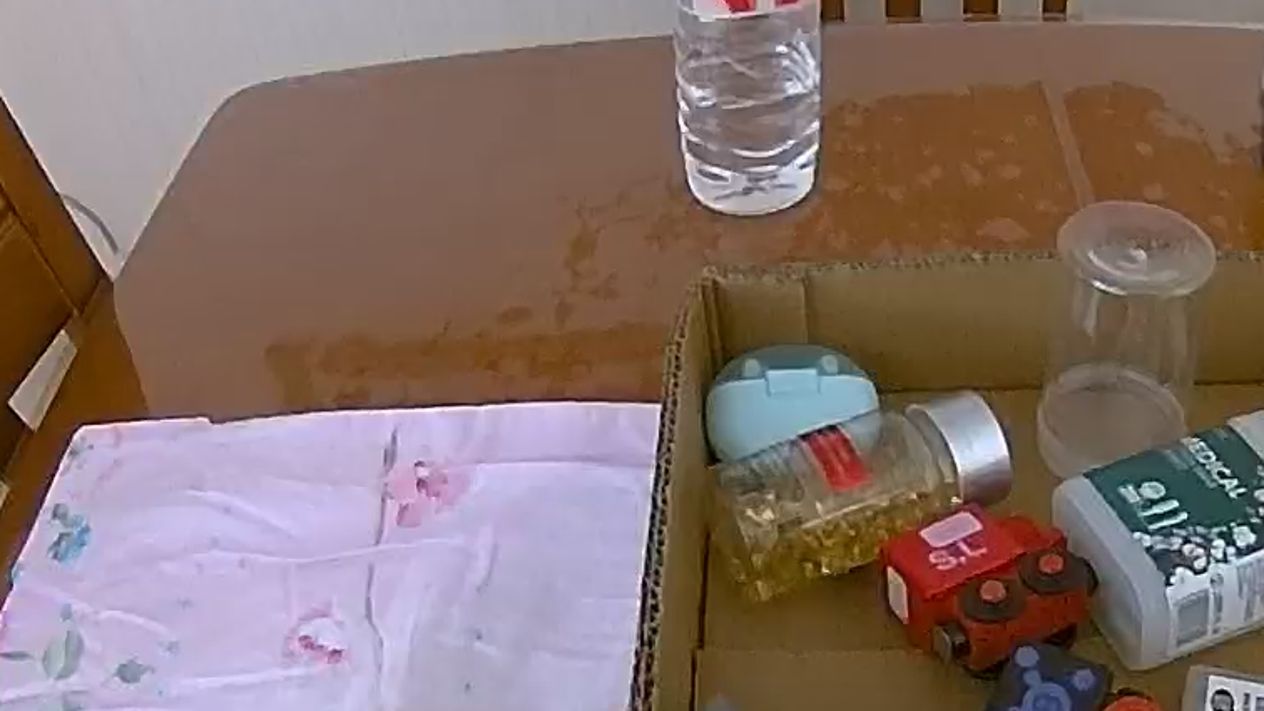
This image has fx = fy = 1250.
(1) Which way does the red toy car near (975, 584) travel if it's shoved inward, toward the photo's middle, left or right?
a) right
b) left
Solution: b
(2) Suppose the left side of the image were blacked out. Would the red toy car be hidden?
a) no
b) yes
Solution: a
